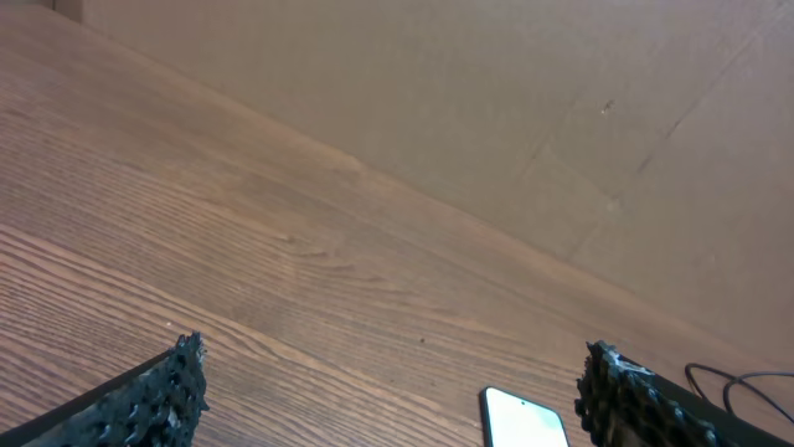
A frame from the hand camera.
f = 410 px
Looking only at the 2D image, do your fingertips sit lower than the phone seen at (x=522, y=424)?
No

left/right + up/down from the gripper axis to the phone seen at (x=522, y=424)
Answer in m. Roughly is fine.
0.10 metres right / 0.21 metres down

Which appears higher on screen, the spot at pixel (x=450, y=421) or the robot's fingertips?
The robot's fingertips

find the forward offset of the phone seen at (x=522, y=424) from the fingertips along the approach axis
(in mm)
About 147 millimetres

